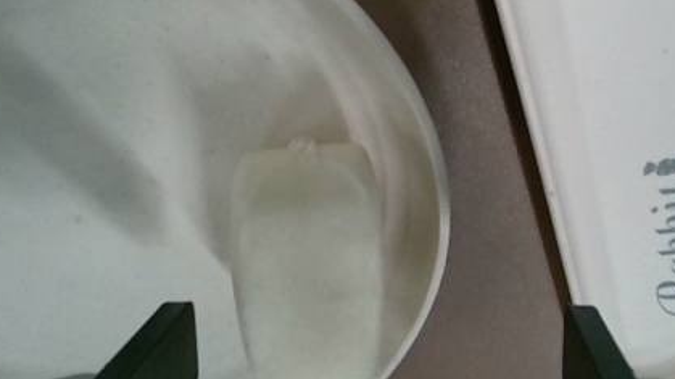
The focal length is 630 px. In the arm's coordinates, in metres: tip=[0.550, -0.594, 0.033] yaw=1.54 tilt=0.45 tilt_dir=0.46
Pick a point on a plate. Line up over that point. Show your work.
Plate: pixel (91, 66)
Spot straight below the gripper: (378, 337)
Gap right in the picture ≈ -0.062 m
Gap up in the picture ≈ 0.070 m
Picture right, in the arm's axes = (cos(yaw), sin(yaw)) = (cos(1.54), sin(1.54)) = (0.031, 1.000)
Picture up, in the arm's axes = (-sin(yaw), cos(yaw)) = (-1.000, 0.031)
Move = gap right * picture right + gap up * picture up = -0.062 * (0.031, 1.000) + 0.070 * (-1.000, 0.031) = (-0.072, -0.060) m
Target = tip + move = (0.550, -0.594) + (-0.072, -0.060) = (0.478, -0.654) m
Distance to move = sqrt((-0.072)^2 + (-0.060)^2) = 0.094 m
Lined up already (within 0.02 m)? 0.094 >= 0.02, so no
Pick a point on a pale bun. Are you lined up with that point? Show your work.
Pale bun: pixel (310, 268)
Spot straight below the gripper: (378, 337)
Gap right in the picture ≈ -0.016 m
Gap up in the picture ≈ 0.024 m
Picture right, in the arm's axes = (cos(yaw), sin(yaw)) = (cos(1.54), sin(1.54)) = (0.031, 1.000)
Picture up, in the arm's axes = (-sin(yaw), cos(yaw)) = (-1.000, 0.031)
Move = gap right * picture right + gap up * picture up = -0.016 * (0.031, 1.000) + 0.024 * (-1.000, 0.031) = (-0.024, -0.015) m
Target = tip + move = (0.550, -0.594) + (-0.024, -0.015) = (0.526, -0.609) m
Distance to move = sqrt((-0.024)^2 + (-0.015)^2) = 0.028 m
Lined up (within 0.02 m)? 0.028 >= 0.02, so no
